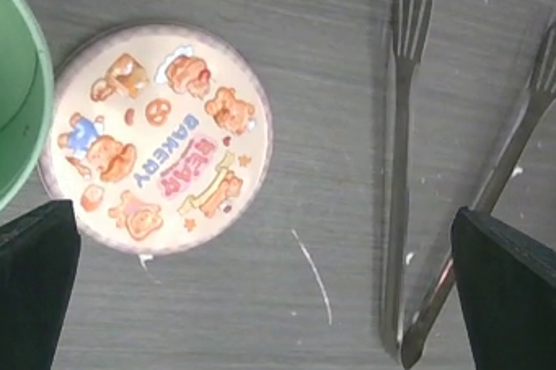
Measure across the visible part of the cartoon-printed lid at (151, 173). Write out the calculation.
True size ~ 13.1 cm
Endpoints: (134, 253), (184, 27)
Apparent size = sqrt((184 - 134)**2 + (253 - 27)**2) = 231 px
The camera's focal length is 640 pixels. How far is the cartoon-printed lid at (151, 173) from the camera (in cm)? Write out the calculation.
Distance from the camera = focal length * true size / apparent size = 640 * 13.1 / 231 = 36.3 cm
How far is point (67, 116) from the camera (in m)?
0.336
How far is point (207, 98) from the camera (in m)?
0.362
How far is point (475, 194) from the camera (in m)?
0.468
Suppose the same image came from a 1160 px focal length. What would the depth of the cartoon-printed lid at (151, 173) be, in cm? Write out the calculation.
Distance from the camera = focal length * true size / apparent size = 1160 * 13.1 / 231 = 65.8 cm
